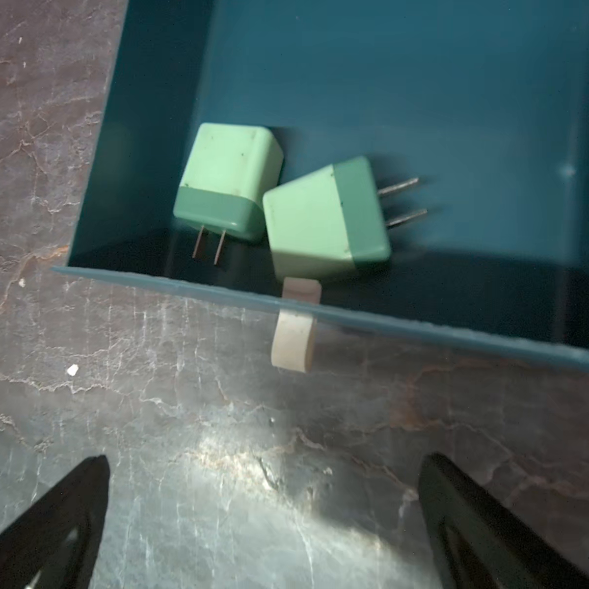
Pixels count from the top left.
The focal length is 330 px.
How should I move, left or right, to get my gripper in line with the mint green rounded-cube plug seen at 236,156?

Left

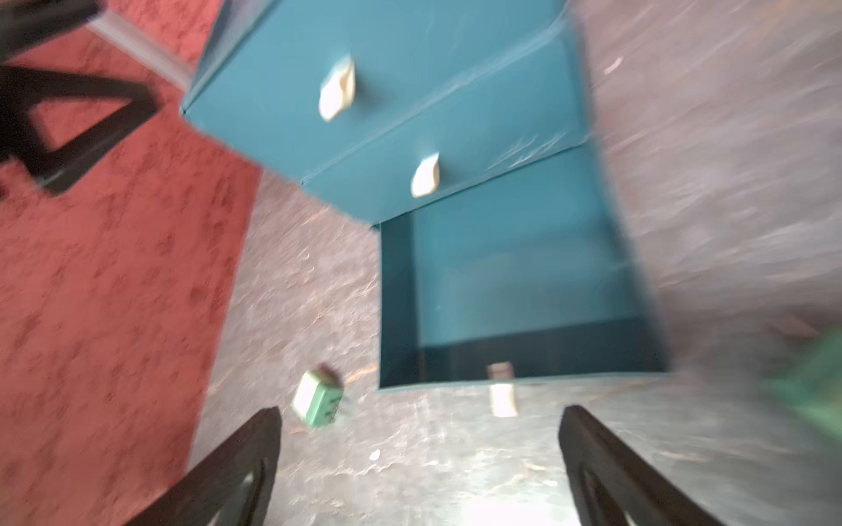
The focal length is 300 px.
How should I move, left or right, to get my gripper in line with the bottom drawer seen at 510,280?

Right

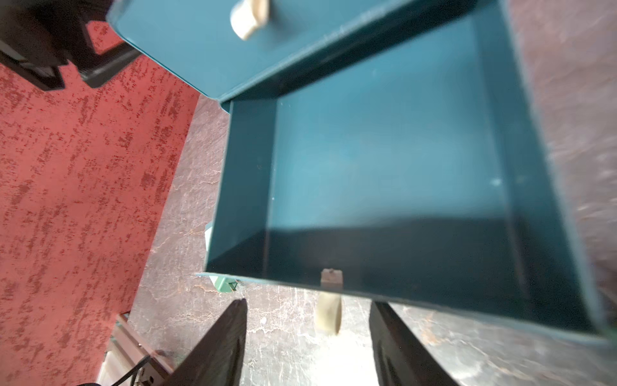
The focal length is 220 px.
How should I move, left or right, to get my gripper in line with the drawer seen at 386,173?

Right

